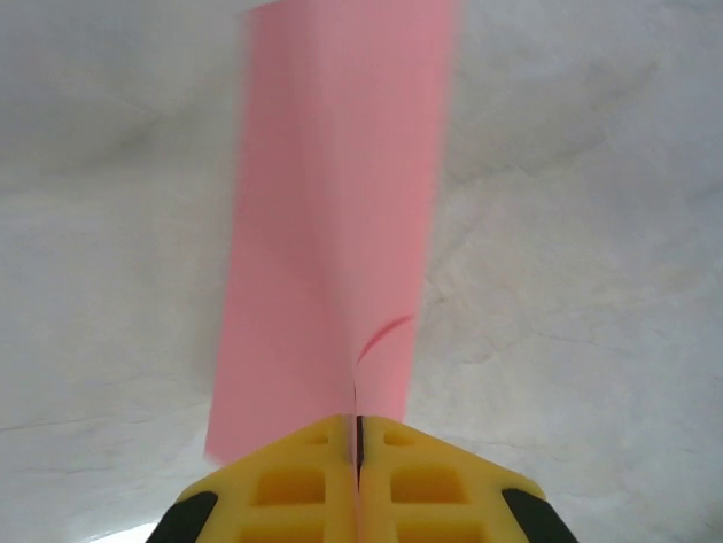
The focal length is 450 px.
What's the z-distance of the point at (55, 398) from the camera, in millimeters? 211 mm
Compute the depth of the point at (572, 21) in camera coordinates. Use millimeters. 350 mm
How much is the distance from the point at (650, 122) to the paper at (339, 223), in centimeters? 30.0 cm
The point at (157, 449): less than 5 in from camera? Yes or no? no
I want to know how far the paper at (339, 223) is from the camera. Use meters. 0.275 m
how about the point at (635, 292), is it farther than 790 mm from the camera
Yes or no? no
